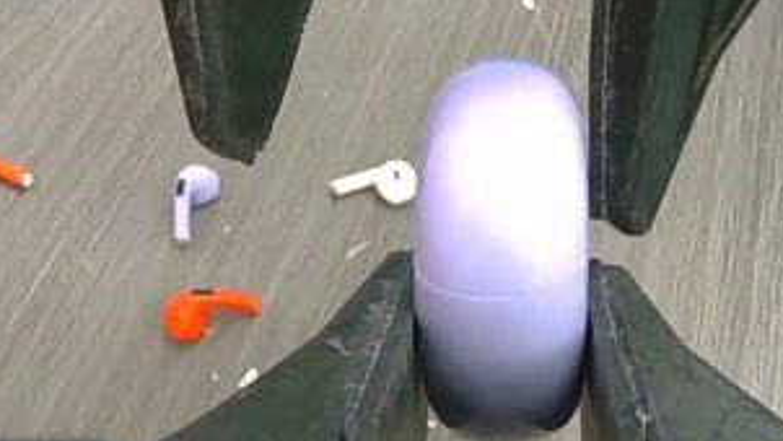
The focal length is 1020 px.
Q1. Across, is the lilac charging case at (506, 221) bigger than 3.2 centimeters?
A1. no

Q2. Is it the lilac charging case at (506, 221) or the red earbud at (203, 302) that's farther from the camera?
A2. I'd go with the red earbud.

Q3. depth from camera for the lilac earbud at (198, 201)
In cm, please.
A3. 38.8 centimeters, roughly.

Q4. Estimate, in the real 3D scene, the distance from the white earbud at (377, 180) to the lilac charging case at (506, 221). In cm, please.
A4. Close to 29.0 centimeters.

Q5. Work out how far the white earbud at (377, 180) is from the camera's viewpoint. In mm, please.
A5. It's roughly 396 millimeters from the lens.

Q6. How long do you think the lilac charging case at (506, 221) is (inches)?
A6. Best guess, 1.8 inches.

